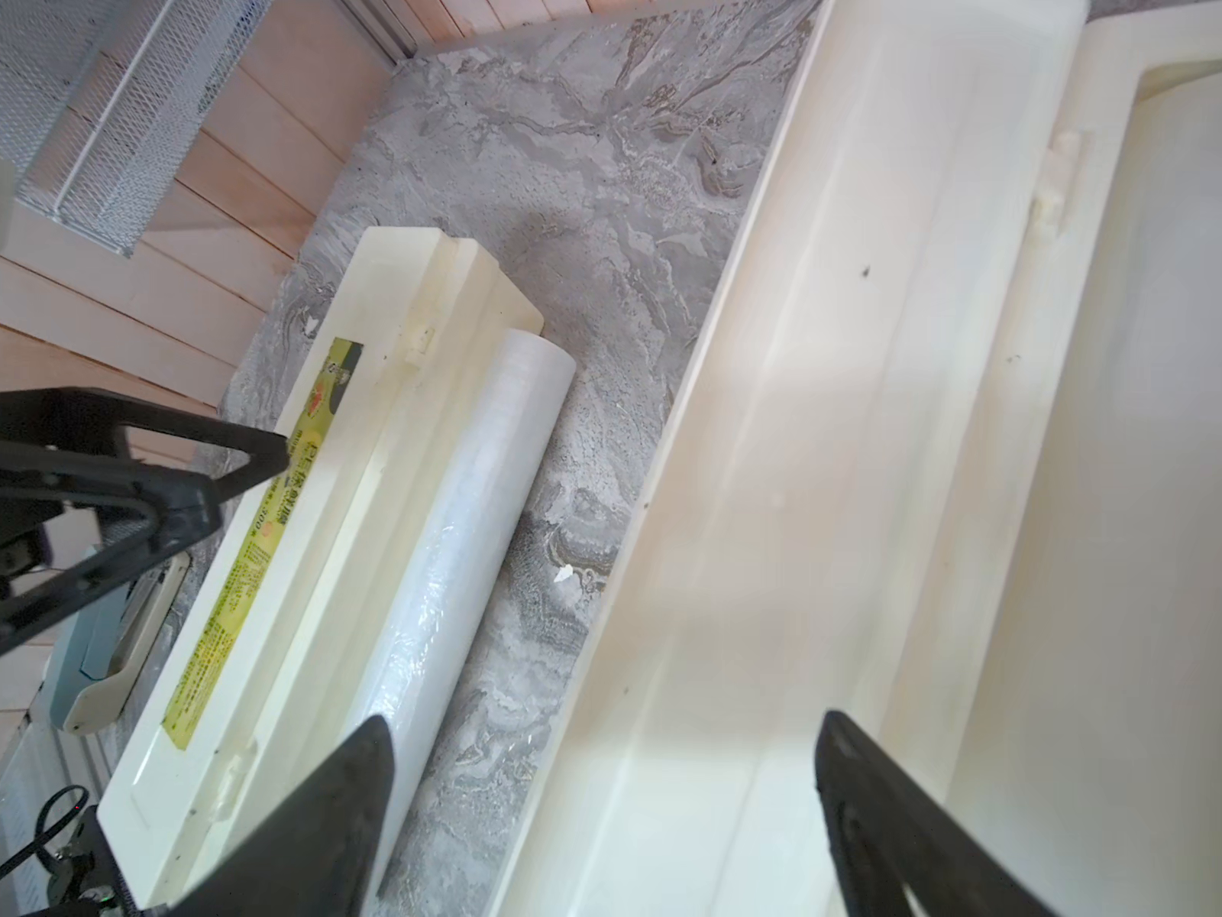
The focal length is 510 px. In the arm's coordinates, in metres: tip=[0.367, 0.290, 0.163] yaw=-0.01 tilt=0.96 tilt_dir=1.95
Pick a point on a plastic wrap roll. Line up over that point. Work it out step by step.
Plastic wrap roll: pixel (447, 584)
Spot straight below the gripper: (720, 724)
Error right in the picture ~ -0.155 m
Error up in the picture ~ 0.053 m
Picture right, in the arm's axes = (cos(yaw), sin(yaw)) = (cos(-0.01), sin(-0.01)) = (1.000, -0.010)
Picture up, in the arm's axes = (-sin(yaw), cos(yaw)) = (0.010, 1.000)
Move = error right * picture right + error up * picture up = -0.155 * (1.000, -0.010) + 0.053 * (0.010, 1.000) = (-0.154, 0.055) m
Goal = tip + move = (0.367, 0.290) + (-0.154, 0.055) = (0.213, 0.345) m
Length of the move = sqrt((-0.154)**2 + 0.055**2) = 0.164 m
Lined up before moving (within 0.02 m)? 0.164 >= 0.02, so no
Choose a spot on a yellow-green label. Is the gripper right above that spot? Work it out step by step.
Yellow-green label: pixel (314, 422)
Spot straight below the gripper: (720, 724)
Error right in the picture ~ -0.219 m
Error up in the picture ~ 0.133 m
Picture right, in the arm's axes = (cos(yaw), sin(yaw)) = (cos(-0.01), sin(-0.01)) = (1.000, -0.010)
Picture up, in the arm's axes = (-sin(yaw), cos(yaw)) = (0.010, 1.000)
Move = error right * picture right + error up * picture up = -0.219 * (1.000, -0.010) + 0.133 * (0.010, 1.000) = (-0.218, 0.135) m
Goal = tip + move = (0.367, 0.290) + (-0.218, 0.135) = (0.149, 0.425) m
Length of the move = sqrt((-0.218)**2 + 0.135**2) = 0.256 m
Lined up (within 0.02 m)? 0.256 >= 0.02, so no
